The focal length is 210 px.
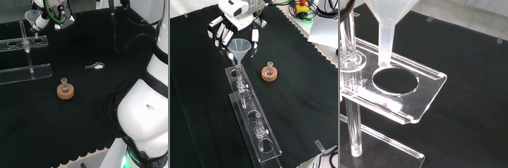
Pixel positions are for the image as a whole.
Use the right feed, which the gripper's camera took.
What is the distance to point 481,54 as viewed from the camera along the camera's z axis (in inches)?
25.09

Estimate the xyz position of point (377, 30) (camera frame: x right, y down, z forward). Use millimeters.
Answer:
(-137, -158, 645)

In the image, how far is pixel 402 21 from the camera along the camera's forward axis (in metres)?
0.715

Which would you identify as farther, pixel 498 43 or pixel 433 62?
pixel 498 43

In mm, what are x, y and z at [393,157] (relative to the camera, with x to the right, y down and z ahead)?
(-48, 118, 347)

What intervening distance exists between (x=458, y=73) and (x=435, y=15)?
59.1 cm

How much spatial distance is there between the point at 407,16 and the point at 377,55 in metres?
0.557

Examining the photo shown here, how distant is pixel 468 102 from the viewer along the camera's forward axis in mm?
472

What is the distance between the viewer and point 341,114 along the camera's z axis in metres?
0.399

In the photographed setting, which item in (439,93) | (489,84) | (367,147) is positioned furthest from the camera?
(489,84)

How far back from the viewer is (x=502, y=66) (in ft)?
1.986

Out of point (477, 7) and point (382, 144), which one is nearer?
point (382, 144)

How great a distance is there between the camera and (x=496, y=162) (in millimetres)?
369

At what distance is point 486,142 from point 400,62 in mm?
257

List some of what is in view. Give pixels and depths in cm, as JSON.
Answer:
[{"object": "stand", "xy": [425, 91], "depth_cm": 20.4}]

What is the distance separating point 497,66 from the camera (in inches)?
23.68

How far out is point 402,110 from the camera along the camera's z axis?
0.600 ft

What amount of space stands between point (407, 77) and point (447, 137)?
0.215 m
